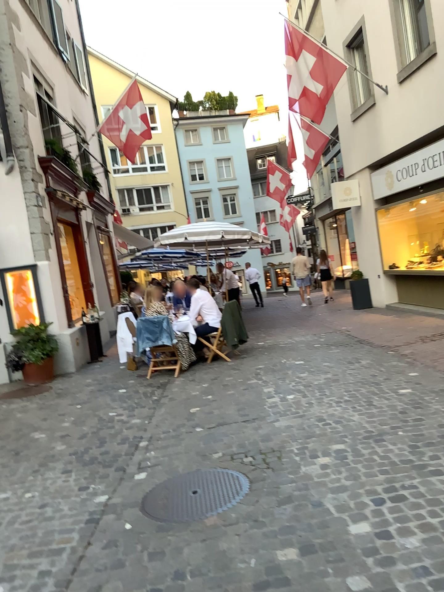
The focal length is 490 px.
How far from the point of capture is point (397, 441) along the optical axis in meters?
3.52

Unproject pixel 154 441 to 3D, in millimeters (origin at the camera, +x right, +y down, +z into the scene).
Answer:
(-587, 1353, 4383)

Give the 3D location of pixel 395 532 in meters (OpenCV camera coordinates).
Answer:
(0.86, 1.20, 2.44)

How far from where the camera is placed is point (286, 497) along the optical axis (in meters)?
2.97

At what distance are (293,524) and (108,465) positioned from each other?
184 centimetres

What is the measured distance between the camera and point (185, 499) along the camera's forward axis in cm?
315

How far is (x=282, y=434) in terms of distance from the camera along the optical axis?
13.2 feet

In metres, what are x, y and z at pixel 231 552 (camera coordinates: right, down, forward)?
(0.05, 1.33, 2.49)

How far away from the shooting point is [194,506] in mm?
3049

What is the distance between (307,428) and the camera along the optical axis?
406 centimetres

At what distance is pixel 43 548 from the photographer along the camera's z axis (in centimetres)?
281

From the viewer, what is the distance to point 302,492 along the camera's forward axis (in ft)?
9.81

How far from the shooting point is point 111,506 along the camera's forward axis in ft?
10.6

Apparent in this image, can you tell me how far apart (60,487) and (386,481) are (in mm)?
2276
